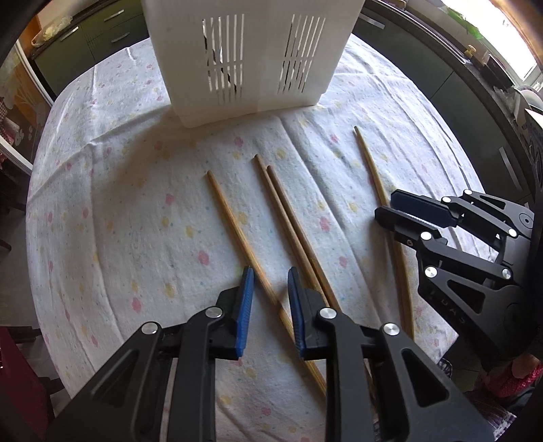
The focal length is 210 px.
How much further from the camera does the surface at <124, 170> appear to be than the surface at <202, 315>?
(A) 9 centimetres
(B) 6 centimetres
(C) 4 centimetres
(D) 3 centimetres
B

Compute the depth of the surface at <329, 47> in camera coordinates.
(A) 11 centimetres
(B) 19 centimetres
A

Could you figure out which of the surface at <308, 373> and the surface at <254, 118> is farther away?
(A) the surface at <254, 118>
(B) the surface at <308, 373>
A

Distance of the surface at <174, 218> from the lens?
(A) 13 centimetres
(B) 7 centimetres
A

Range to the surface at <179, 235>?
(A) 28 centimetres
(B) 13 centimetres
B

